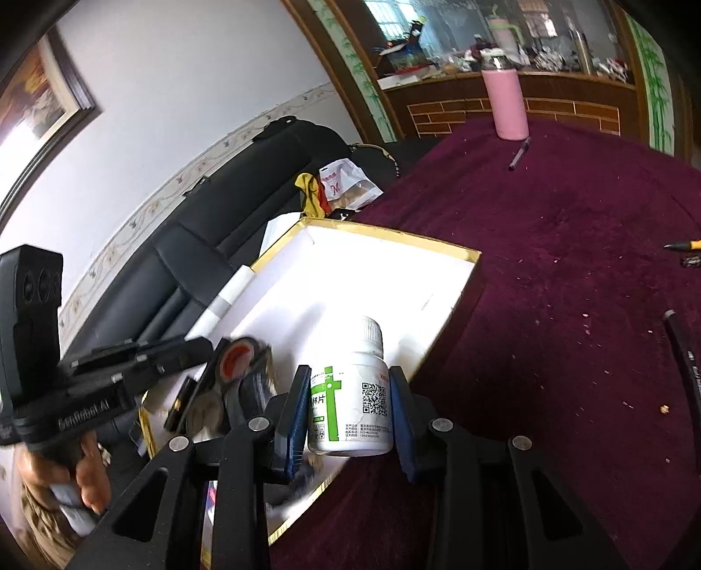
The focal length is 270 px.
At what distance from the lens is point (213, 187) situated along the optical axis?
39.03 inches

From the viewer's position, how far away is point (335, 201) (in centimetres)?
109.8

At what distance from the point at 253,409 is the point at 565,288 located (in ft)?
0.878

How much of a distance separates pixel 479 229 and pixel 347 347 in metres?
0.228

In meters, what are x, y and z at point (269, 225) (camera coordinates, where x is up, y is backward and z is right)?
(0.243, -1.033, -0.322)

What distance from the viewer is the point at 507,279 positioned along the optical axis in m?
0.207

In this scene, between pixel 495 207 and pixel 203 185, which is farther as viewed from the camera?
pixel 203 185

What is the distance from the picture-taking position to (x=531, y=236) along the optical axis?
0.226 m

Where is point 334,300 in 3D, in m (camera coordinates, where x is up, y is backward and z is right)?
(-0.015, -0.264, -0.016)

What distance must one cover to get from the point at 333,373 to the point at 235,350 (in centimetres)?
19.9

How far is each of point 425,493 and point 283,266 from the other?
283 millimetres

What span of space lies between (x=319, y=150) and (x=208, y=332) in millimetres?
1257

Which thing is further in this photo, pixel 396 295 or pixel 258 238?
pixel 258 238

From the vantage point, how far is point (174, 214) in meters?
0.933

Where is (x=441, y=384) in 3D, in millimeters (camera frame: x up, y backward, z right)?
(-69, -174, 65)

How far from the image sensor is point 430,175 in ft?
1.251

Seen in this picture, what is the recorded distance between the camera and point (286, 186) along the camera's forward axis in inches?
43.80

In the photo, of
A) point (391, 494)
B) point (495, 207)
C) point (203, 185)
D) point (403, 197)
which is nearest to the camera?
point (391, 494)

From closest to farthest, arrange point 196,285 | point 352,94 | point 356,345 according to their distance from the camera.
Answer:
1. point 356,345
2. point 196,285
3. point 352,94

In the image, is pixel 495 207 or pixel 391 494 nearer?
pixel 391 494

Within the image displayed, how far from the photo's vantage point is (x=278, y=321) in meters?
0.276

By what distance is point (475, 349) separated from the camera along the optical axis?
0.181 metres

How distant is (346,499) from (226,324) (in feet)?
0.753
